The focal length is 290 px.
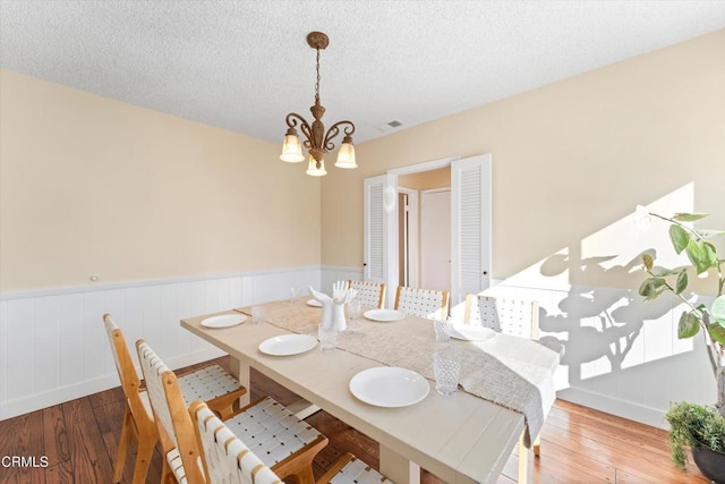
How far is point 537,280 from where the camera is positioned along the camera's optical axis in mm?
2467

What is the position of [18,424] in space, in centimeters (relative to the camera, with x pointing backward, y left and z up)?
(-207, 242, -128)

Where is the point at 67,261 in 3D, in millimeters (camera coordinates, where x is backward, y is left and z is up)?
(-2410, 2415, -158)

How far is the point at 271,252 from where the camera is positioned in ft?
12.4

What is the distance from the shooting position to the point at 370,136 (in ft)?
11.7

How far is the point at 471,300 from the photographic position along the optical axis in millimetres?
2061

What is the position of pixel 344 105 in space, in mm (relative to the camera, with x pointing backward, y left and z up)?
(-2764, 165, 1276)

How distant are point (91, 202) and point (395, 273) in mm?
3033

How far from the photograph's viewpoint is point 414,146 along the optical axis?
330 centimetres

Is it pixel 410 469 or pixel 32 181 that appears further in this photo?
pixel 32 181

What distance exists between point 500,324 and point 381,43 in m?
1.99

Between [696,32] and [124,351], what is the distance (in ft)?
11.9

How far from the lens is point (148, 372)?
1.11 meters

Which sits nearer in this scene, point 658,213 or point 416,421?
point 416,421

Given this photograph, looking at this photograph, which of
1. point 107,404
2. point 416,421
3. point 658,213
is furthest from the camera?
point 107,404

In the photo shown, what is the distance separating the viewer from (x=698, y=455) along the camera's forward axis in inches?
59.9

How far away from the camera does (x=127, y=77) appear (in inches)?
89.1

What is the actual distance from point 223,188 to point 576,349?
3679mm

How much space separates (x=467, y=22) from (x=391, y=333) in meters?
1.87

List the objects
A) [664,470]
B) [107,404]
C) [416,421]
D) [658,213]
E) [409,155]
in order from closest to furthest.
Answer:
[416,421], [664,470], [658,213], [107,404], [409,155]

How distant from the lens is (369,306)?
250 cm

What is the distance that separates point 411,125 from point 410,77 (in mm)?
962
